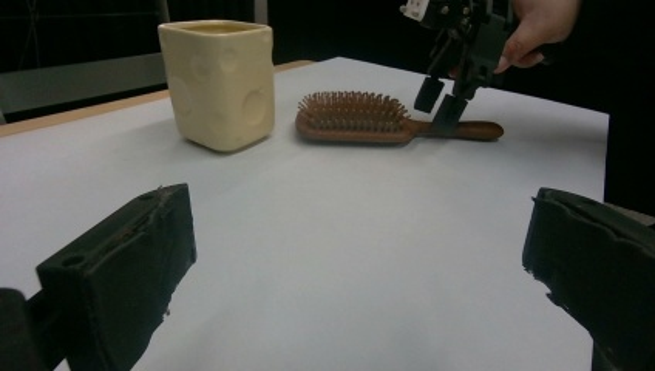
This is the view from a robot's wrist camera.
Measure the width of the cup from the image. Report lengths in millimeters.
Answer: 97 millimeters.
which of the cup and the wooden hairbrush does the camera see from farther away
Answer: The wooden hairbrush.
